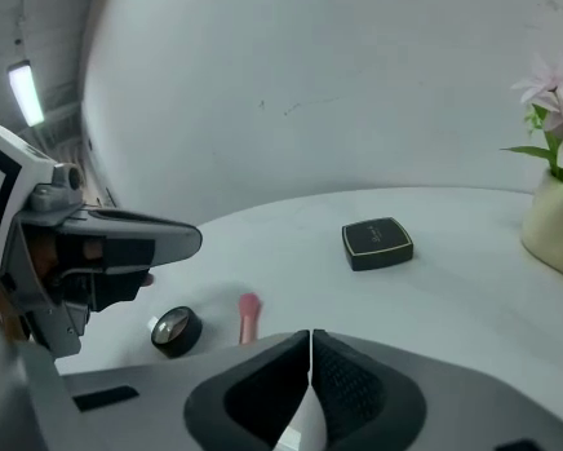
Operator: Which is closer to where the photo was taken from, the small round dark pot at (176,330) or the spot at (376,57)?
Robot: the small round dark pot at (176,330)
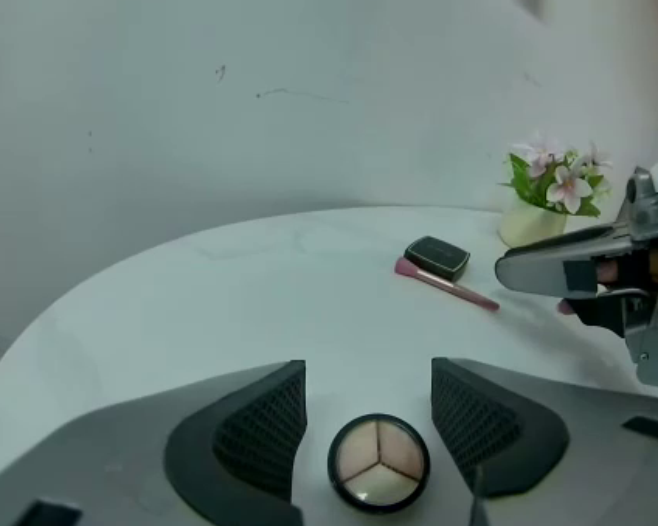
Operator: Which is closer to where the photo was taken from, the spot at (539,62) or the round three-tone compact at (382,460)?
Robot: the round three-tone compact at (382,460)
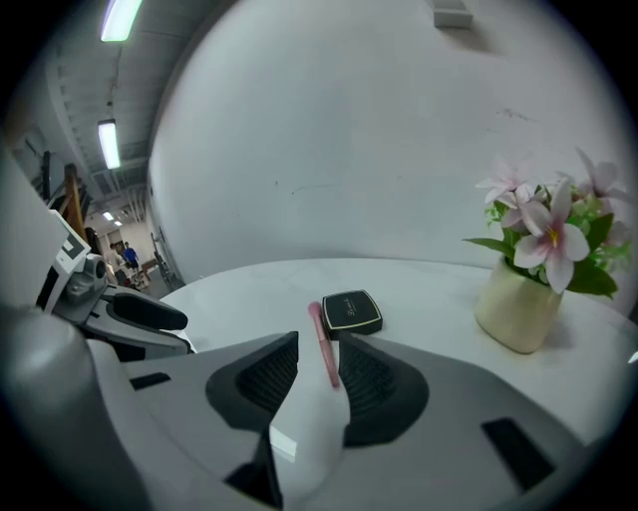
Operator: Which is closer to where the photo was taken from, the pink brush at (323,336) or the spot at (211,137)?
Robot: the pink brush at (323,336)
